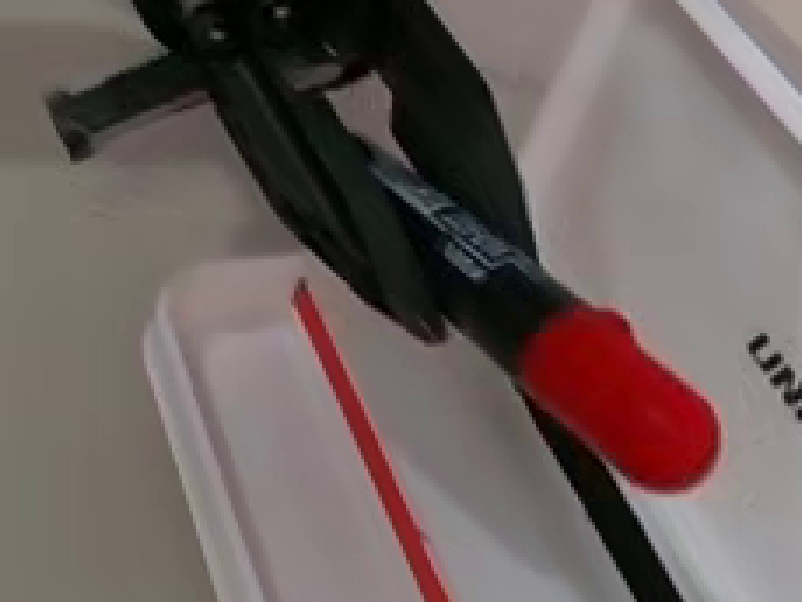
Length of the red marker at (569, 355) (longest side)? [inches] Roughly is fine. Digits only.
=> 3
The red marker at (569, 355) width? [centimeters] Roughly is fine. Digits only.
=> 2
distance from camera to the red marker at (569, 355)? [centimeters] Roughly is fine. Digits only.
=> 24
